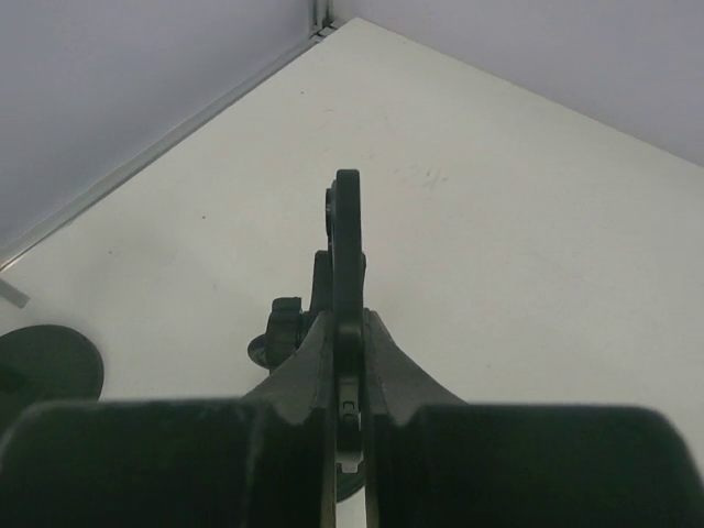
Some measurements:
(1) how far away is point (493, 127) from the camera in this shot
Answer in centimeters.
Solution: Around 54.8 cm.
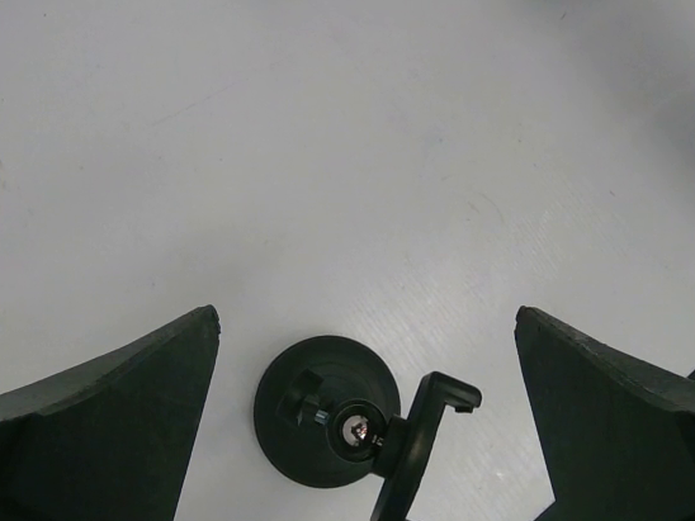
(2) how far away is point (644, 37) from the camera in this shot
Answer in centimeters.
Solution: Around 50.9 cm.
